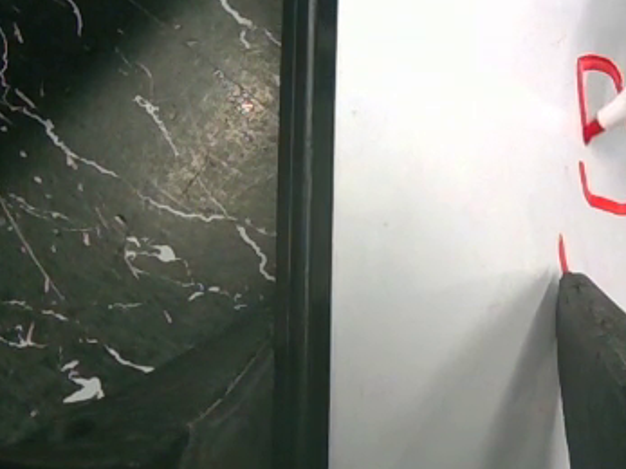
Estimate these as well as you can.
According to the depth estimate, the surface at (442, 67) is 11.7 cm from the camera.
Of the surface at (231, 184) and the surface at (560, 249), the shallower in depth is the surface at (560, 249).
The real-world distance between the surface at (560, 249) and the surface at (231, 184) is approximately 18.3 cm.
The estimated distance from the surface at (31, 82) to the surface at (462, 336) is 23.2 cm.
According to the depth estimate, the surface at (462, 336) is 12.1 cm from the camera.
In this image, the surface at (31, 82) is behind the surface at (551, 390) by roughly 16.3 cm.
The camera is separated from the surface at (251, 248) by 30.8 cm.
